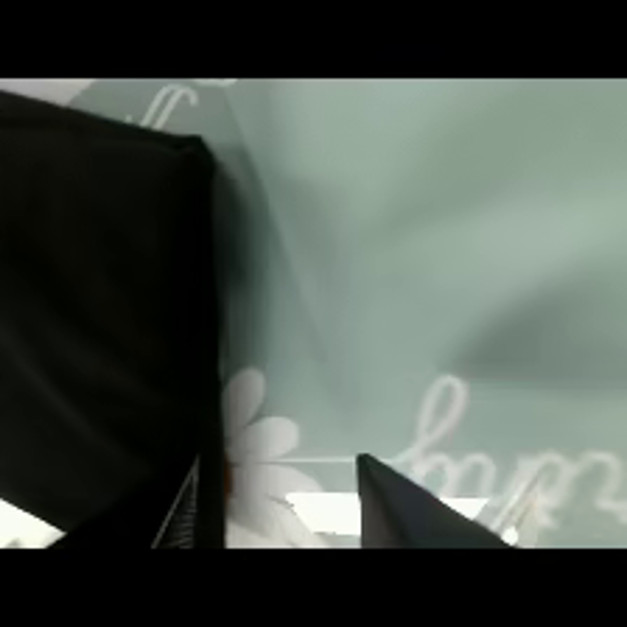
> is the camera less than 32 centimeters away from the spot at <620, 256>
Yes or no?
yes
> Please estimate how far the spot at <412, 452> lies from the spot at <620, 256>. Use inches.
3.2 inches
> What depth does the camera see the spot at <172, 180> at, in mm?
200 millimeters
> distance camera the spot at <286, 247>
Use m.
0.192 meters
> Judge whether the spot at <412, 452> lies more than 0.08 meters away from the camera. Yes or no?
yes
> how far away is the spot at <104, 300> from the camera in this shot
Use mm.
226 millimeters
